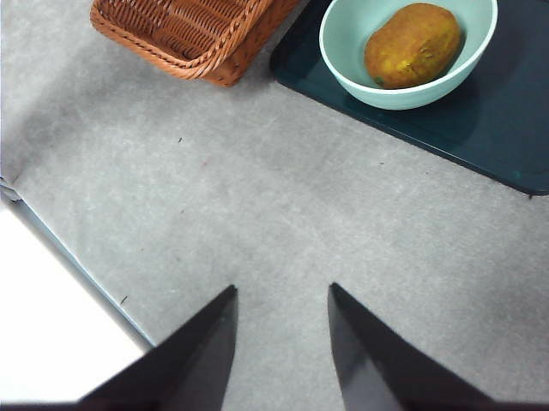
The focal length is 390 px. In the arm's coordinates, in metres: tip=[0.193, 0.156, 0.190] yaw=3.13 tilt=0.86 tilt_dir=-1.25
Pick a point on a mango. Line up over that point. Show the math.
Mango: pixel (412, 44)
Going straight down, the gripper lands at: (368, 342)
Offset right in the picture ≈ 0.057 m
Offset up in the picture ≈ 0.197 m
Picture right, in the arm's axes = (cos(yaw), sin(yaw)) = (cos(3.13), sin(3.13)) = (-1.000, 0.012)
Picture up, in the arm's axes = (-sin(yaw), cos(yaw)) = (-0.012, -1.000)
Move = offset right * picture right + offset up * picture up = 0.057 * (-1.000, 0.012) + 0.197 * (-0.012, -1.000) = (-0.059, -0.196) m
Goal = tip + move = (0.193, 0.156) + (-0.059, -0.196) = (0.134, -0.040) m
Distance to move = sqrt((-0.059)^2 + (-0.196)^2) = 0.205 m
Already lined up (within 0.02 m)? 0.205 >= 0.02, so no
